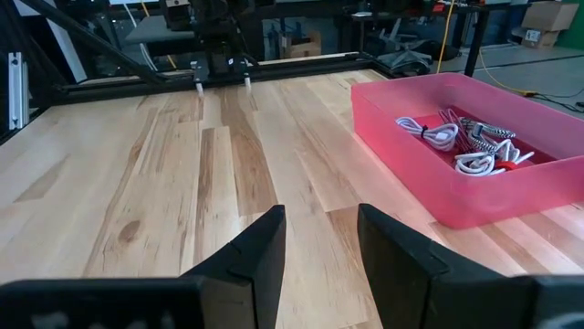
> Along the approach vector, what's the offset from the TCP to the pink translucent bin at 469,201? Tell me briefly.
Looks like 13 cm.
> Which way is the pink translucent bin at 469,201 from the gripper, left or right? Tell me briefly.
Easy: right.
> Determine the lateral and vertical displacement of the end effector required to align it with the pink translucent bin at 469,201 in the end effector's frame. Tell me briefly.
It's 14 cm right and 6 cm down.
